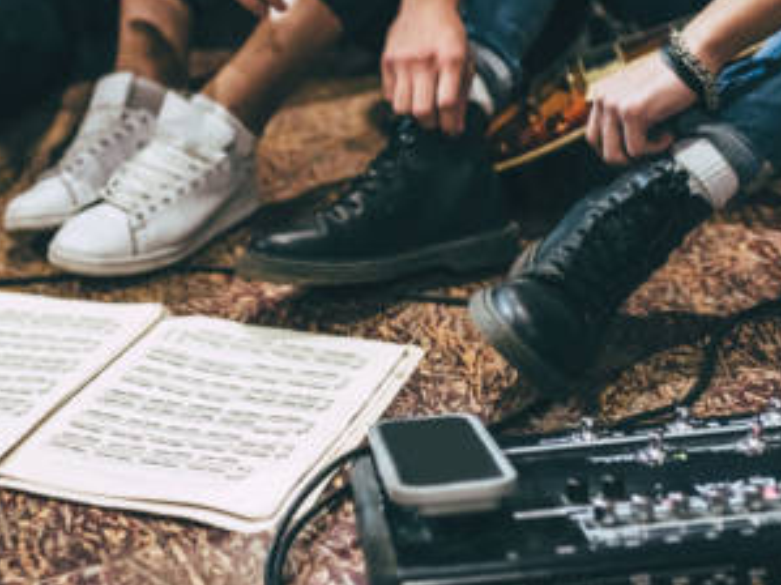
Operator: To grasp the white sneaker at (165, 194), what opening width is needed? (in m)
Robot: 0.109 m
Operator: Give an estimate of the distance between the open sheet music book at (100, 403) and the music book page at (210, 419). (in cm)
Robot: 9.5 cm
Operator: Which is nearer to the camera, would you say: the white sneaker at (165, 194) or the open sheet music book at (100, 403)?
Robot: The open sheet music book
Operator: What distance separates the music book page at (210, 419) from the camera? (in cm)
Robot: 109.8 cm
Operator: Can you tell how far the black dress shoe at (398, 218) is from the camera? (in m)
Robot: 1.240 m
